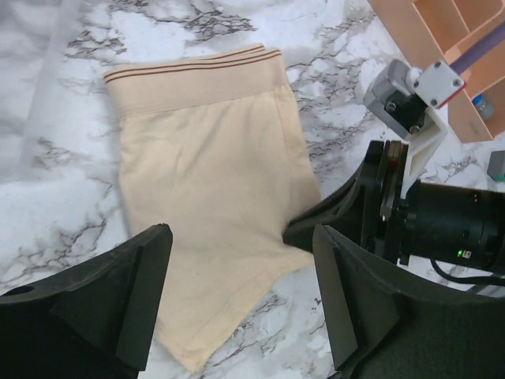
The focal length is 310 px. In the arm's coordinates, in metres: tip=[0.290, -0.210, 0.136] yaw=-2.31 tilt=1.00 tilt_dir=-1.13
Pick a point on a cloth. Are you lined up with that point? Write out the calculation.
Cloth: at (216, 165)
Going straight down, the gripper lands at: (171, 218)
Offset right in the image ≈ 0.039 m
Offset up in the image ≈ 0.045 m
Image right, in the arm's axes = (cos(yaw), sin(yaw)) = (cos(-2.31), sin(-2.31)) = (-0.674, -0.739)
Image up, in the arm's axes = (-sin(yaw), cos(yaw)) = (0.739, -0.674)
Move = offset right * image right + offset up * image up = 0.039 * (-0.674, -0.739) + 0.045 * (0.739, -0.674) = (0.007, -0.059) m
New position = tip + move = (0.290, -0.210) + (0.007, -0.059) = (0.297, -0.269) m
Distance to move = sqrt(0.007^2 + (-0.059)^2) = 0.059 m
Lined up (within 0.02 m)? 0.059 >= 0.02, so no
